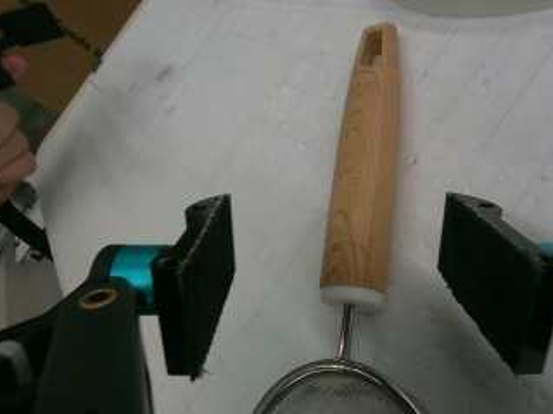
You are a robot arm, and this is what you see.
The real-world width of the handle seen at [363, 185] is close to 0.8 in.
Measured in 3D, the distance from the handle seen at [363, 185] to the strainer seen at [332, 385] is 2.6 in.
